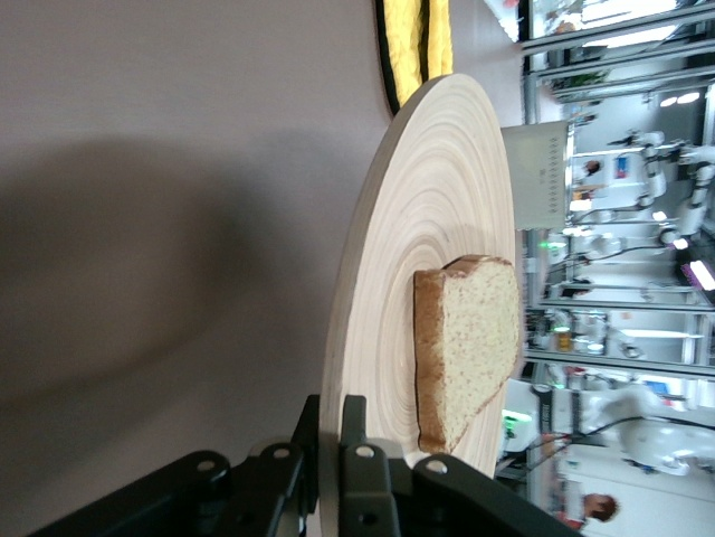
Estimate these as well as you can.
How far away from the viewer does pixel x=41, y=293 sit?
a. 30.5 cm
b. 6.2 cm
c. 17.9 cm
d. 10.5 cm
c
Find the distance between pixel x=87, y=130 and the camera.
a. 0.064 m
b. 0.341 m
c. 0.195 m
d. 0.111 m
c
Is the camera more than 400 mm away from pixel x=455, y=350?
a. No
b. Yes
a
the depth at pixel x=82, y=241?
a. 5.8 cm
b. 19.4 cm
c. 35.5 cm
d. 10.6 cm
b
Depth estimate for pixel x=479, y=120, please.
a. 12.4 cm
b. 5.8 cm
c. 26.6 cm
c
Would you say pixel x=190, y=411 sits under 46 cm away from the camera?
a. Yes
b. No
a
